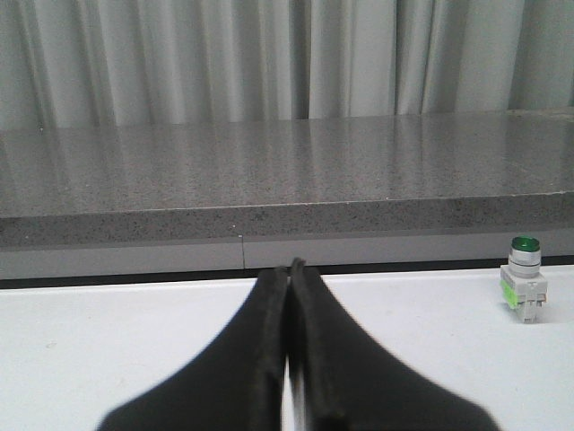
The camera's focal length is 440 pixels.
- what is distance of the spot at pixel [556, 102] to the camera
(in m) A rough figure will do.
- 1.15 metres
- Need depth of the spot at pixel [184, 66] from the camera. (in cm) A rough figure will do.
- 108 centimetres
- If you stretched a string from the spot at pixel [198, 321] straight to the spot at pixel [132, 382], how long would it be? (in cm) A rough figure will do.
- 10 centimetres
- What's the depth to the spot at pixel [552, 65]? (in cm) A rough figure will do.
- 113 centimetres
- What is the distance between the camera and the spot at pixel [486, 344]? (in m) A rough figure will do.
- 0.41 metres
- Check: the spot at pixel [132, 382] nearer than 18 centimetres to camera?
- no
